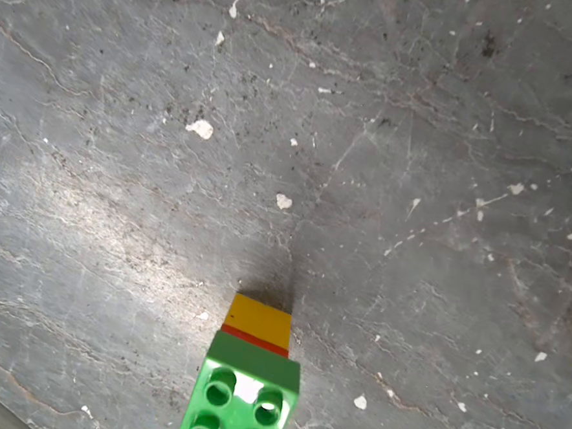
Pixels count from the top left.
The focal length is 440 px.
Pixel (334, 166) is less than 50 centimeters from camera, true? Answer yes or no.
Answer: yes
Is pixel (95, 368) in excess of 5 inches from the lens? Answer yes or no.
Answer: yes
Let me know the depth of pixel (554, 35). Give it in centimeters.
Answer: 20.3 centimeters
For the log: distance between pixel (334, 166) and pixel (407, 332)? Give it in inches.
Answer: 3.6 inches
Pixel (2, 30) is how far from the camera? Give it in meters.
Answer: 0.214 meters
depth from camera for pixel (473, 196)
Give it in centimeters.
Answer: 21.5 centimeters
